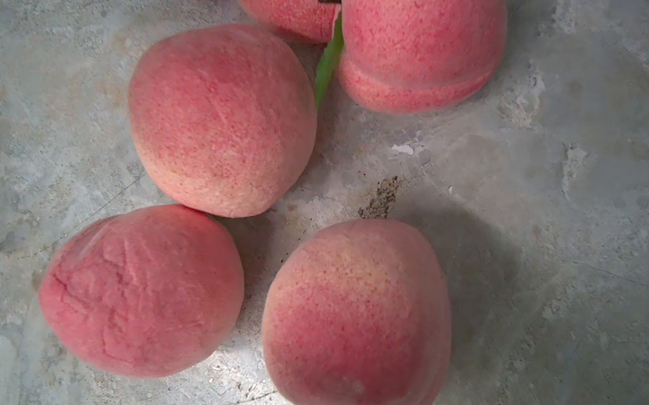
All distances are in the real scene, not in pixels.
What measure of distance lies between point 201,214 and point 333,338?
0.084m

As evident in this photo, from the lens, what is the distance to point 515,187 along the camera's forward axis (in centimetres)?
17.1

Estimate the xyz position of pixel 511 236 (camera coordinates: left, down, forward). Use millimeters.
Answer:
(-89, 15, 166)

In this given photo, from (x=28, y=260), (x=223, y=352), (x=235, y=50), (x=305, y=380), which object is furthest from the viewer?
(x=28, y=260)

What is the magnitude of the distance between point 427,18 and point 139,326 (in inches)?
5.78

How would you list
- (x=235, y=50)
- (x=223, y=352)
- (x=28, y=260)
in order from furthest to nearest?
(x=28, y=260) > (x=223, y=352) > (x=235, y=50)

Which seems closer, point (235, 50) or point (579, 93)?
point (235, 50)

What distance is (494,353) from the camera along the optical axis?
158mm

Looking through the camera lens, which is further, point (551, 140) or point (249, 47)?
point (551, 140)

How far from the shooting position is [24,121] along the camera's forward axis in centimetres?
27.0

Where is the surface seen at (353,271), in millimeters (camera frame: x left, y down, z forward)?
(-11, 22, 125)

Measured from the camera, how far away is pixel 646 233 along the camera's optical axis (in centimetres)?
15.1

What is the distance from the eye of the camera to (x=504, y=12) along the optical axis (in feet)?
0.491

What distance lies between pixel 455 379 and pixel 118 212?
0.692ft

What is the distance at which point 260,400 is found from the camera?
18.3 cm

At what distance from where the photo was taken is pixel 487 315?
0.162 m

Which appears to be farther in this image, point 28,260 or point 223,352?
point 28,260

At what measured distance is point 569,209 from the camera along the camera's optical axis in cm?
16.2

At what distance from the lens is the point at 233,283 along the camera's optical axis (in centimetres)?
16.2

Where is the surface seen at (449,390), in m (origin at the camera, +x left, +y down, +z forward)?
(-0.058, 0.081, 0.160)

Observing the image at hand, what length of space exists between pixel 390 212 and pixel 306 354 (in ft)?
0.292

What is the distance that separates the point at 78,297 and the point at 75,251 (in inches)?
0.72
